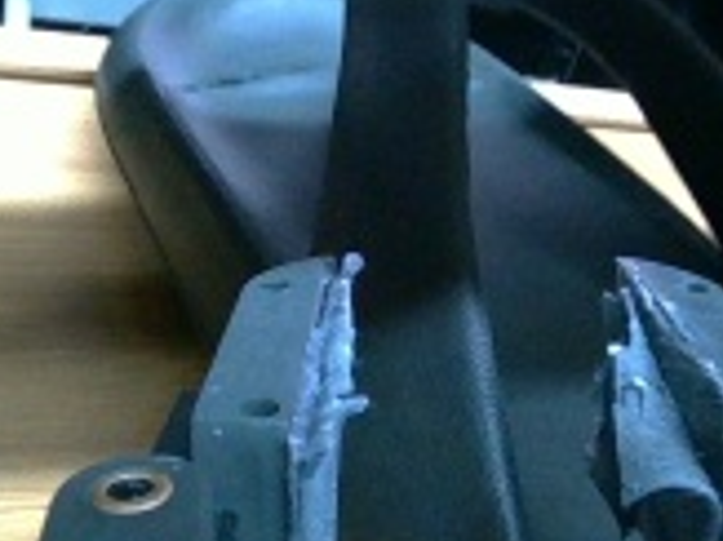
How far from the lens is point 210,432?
2.97 inches

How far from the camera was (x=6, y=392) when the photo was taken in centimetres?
15.5

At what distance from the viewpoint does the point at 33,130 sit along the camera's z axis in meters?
0.224

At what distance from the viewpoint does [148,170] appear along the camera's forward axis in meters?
0.194

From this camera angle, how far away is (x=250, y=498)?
0.247ft

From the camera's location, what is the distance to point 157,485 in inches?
2.75

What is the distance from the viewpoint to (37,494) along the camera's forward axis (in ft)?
0.458

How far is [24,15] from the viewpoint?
1618 mm
